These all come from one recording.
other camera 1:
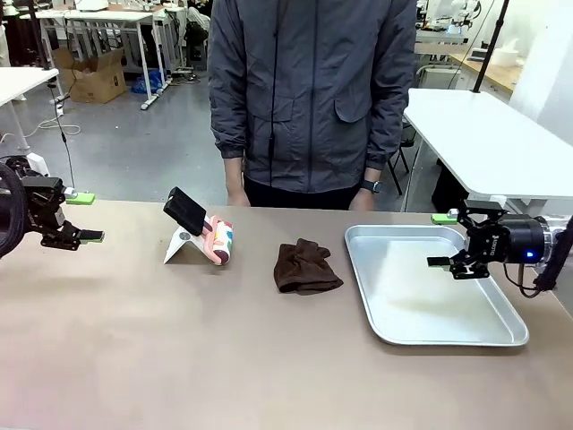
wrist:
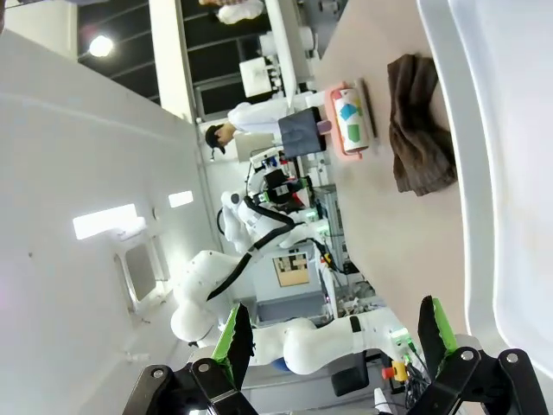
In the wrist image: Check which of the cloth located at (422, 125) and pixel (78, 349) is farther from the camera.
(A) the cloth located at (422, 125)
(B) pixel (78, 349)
B
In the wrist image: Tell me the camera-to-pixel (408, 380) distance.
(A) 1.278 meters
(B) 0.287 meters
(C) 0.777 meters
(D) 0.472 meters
C
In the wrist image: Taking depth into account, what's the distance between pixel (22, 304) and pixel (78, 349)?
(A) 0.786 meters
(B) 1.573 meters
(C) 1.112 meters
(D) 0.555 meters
D
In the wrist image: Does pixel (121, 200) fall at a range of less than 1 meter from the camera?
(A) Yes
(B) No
B
